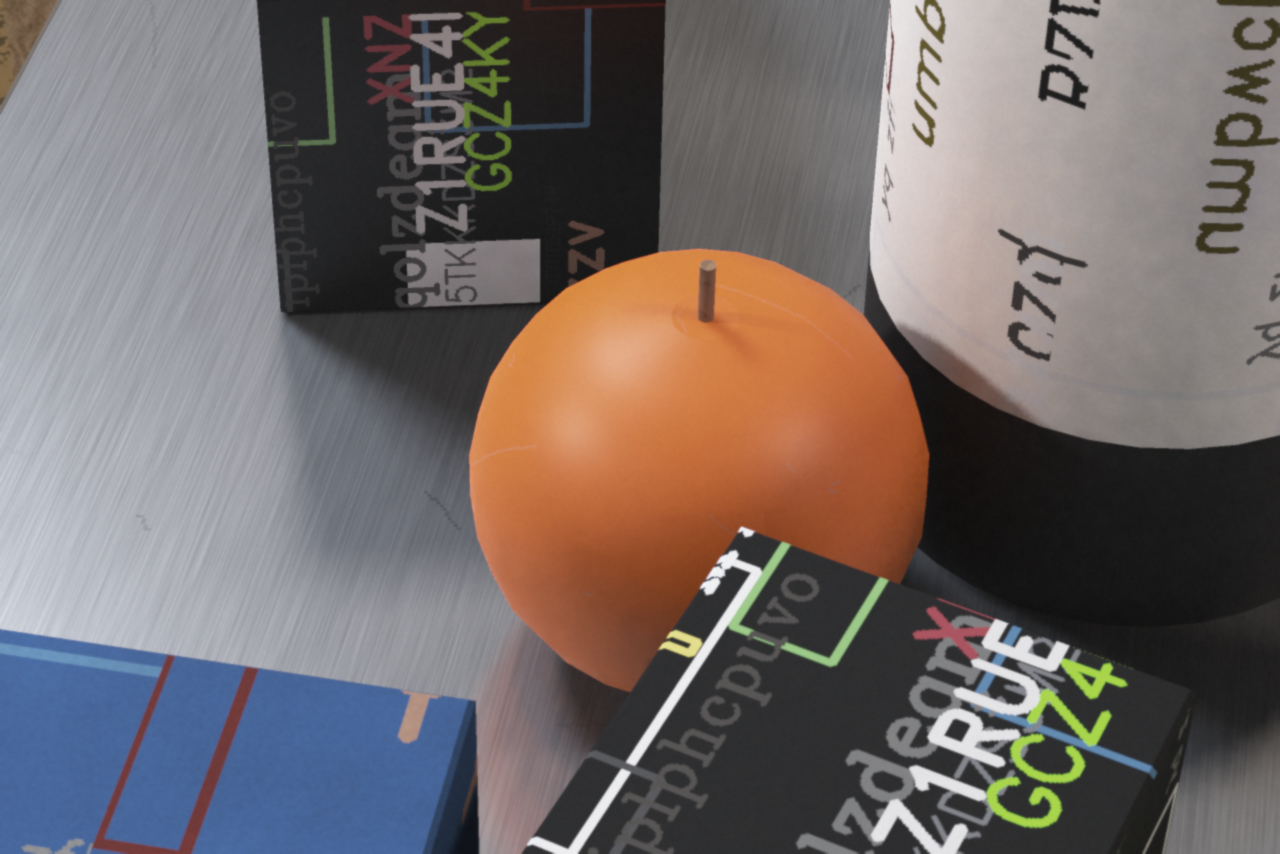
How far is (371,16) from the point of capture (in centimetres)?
53.4

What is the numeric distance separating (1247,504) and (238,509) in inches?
6.49

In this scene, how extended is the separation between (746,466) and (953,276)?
0.051 metres

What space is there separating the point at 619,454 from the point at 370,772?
8.3 centimetres

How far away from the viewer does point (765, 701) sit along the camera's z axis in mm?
409

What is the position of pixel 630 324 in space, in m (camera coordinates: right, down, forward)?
(-0.001, -0.015, 0.481)

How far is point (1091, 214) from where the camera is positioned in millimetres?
471

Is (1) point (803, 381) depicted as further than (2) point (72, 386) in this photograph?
No

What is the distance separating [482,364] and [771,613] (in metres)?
0.159

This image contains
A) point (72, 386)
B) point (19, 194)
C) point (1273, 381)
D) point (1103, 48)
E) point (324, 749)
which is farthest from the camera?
point (19, 194)

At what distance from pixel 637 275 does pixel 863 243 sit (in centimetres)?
11.2

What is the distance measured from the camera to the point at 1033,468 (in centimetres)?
50.8

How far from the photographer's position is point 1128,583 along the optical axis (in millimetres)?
519

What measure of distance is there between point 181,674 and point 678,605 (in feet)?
0.284

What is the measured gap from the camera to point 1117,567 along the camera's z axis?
51.7 cm

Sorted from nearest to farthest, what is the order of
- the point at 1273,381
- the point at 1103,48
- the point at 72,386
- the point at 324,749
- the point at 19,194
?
the point at 324,749 → the point at 1103,48 → the point at 1273,381 → the point at 72,386 → the point at 19,194

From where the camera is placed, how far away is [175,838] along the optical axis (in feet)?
1.300

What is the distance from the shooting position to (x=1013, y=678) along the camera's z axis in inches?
16.24

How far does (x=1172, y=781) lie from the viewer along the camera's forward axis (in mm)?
418

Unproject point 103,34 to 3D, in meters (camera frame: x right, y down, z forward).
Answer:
(-0.105, -0.077, 0.636)

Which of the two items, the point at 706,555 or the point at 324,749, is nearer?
the point at 324,749

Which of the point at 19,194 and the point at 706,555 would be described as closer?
the point at 706,555

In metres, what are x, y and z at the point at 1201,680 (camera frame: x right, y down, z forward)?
(0.089, 0.040, 0.518)
